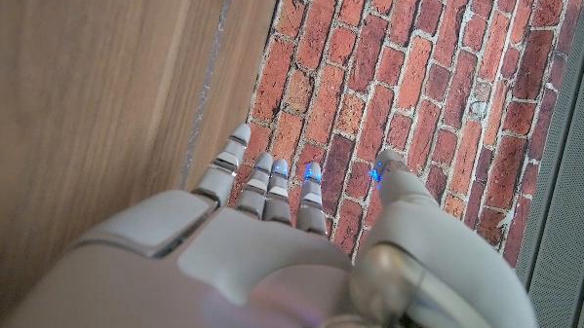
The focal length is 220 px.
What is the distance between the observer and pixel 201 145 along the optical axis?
298 millimetres

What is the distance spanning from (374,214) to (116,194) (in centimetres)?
51.2

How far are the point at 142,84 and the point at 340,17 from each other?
51.8cm

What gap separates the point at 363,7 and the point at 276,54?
244mm

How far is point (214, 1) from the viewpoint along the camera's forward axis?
240mm

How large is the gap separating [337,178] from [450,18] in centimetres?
48.9

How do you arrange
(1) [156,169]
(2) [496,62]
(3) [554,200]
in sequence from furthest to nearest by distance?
(3) [554,200] > (2) [496,62] > (1) [156,169]

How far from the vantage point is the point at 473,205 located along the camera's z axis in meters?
0.567

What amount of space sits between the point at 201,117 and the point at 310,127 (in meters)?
0.297

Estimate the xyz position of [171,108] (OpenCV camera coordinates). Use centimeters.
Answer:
(-11.2, -4.7, 20.8)

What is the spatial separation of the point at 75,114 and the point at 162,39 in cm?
8.5

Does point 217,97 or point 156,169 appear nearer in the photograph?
point 156,169

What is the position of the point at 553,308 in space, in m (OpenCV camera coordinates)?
(1.228, 0.626, 0.944)

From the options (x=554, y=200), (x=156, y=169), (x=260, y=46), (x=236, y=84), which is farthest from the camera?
(x=554, y=200)

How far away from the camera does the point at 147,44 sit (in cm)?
16.1

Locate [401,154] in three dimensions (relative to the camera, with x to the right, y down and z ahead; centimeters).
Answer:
(28.1, -2.3, 54.3)

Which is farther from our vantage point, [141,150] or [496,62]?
[496,62]

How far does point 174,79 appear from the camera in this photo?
0.201 metres

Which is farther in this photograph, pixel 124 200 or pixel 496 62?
pixel 496 62

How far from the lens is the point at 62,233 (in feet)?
0.425

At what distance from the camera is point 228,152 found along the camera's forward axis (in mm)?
130

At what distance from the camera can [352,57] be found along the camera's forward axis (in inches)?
21.15

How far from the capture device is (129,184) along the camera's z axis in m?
0.176
